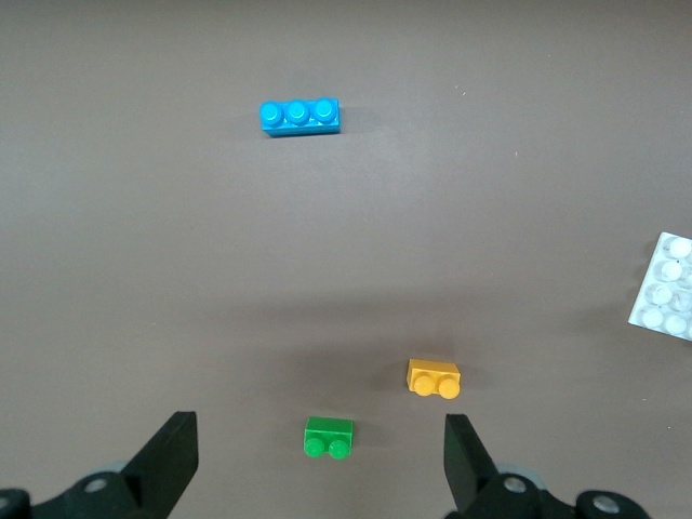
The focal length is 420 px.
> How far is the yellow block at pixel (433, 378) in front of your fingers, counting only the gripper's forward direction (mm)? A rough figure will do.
roughly 356 mm
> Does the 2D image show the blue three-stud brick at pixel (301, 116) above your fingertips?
yep
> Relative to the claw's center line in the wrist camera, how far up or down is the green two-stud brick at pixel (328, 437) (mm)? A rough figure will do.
199 mm down
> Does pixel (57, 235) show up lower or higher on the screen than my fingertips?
higher
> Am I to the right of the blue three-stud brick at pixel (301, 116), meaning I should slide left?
yep
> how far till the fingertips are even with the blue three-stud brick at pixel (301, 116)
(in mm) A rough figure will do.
roughly 334 mm
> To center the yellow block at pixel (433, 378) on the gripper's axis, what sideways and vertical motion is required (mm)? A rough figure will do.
115 mm right, 114 mm down
